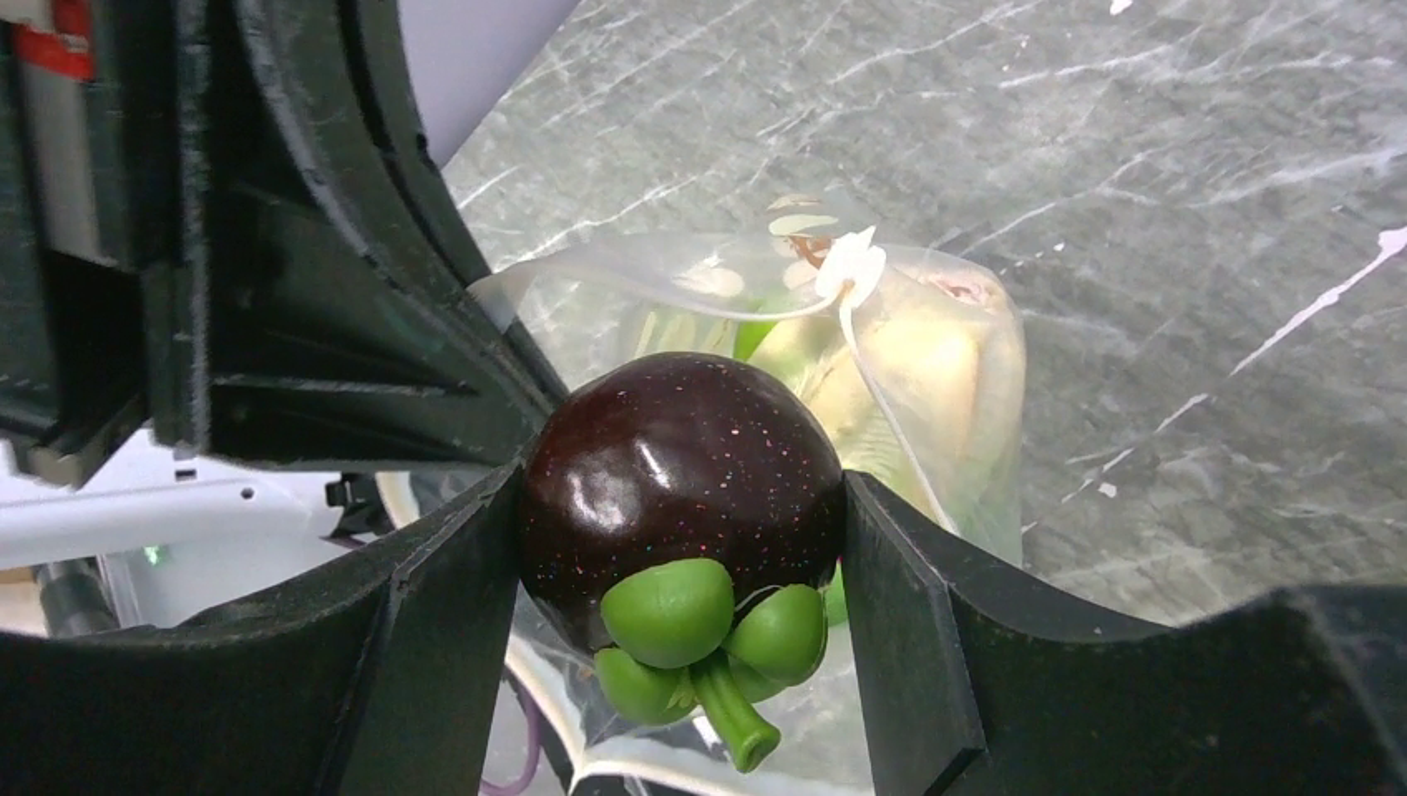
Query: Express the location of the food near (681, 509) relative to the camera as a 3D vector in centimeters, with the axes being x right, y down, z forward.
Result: (-0.6, 1.8, 11.3)
